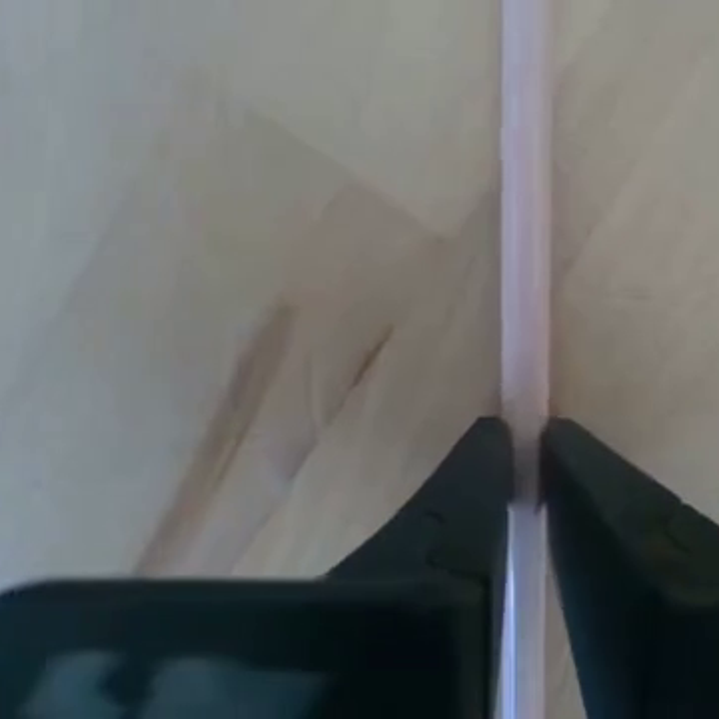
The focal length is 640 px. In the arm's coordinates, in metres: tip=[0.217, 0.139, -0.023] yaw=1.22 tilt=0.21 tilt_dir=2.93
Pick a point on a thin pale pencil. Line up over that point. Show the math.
Thin pale pencil: at (526, 240)
Where the gripper would land: (520, 466)
Gap right in the image: about -0.001 m
Gap up in the image: about 0.038 m
Image right, in the arm's axes = (cos(yaw), sin(yaw)) = (cos(1.22), sin(1.22)) = (0.344, 0.939)
Image up, in the arm's axes = (-sin(yaw), cos(yaw)) = (-0.939, 0.344)
Move = gap right * image right + gap up * image up = -0.001 * (0.344, 0.939) + 0.038 * (-0.939, 0.344) = (-0.036, 0.012) m
Goal = tip + move = (0.217, 0.139) + (-0.036, 0.012) = (0.181, 0.151) m
Length of the move = sqrt((-0.036)^2 + 0.012^2) = 0.038 m
Lined up to begin with (within 0.02 m)? 0.038 >= 0.02, so no
